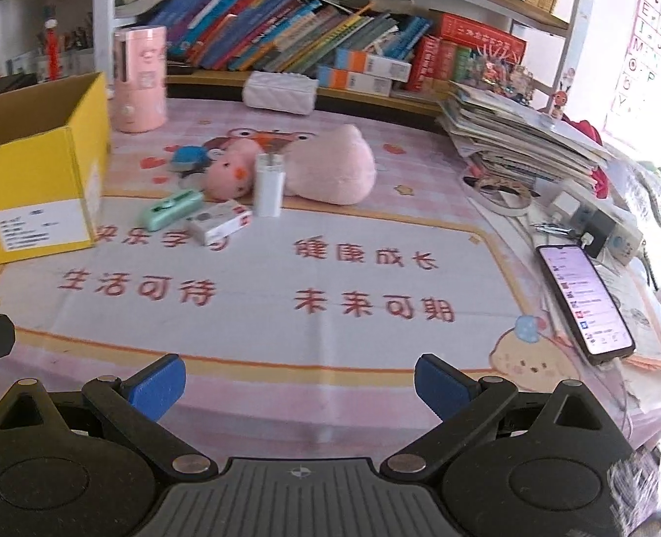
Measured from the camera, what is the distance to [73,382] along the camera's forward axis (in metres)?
0.185

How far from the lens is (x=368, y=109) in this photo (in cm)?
66.2

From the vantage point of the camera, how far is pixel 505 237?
408 millimetres

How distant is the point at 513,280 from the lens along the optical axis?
349 millimetres

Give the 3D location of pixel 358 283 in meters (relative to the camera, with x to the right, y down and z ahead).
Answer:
(0.023, 0.012, 0.304)

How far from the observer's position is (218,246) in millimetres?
307

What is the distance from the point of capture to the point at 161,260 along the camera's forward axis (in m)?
0.281

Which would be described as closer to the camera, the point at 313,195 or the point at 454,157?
the point at 313,195

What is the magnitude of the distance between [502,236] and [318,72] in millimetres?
461

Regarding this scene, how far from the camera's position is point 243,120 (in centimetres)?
54.2

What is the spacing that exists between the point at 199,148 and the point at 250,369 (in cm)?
28.7

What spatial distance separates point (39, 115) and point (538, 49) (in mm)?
1109

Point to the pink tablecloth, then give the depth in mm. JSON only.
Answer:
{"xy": [262, 288], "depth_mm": 280}

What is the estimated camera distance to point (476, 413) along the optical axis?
2.89 inches

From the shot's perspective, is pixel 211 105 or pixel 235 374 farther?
pixel 211 105

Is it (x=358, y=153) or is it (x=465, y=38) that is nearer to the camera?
(x=358, y=153)

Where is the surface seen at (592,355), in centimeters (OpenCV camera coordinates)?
(24.7, 7.9, 27.1)

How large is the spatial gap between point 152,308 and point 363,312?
0.159 m
